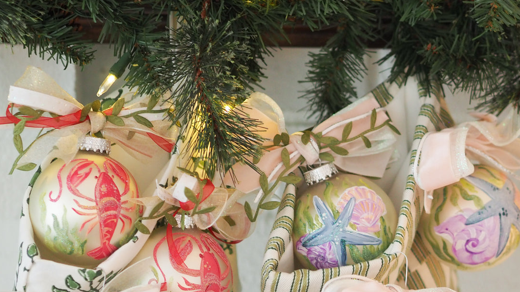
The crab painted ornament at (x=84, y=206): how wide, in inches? 3.4 in
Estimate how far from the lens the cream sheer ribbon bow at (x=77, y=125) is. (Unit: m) 0.564 m
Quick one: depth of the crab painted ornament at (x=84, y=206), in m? 0.533 m
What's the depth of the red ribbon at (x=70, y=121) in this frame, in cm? 56.3 cm
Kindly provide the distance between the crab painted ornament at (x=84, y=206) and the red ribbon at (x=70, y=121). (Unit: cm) 6.9 cm
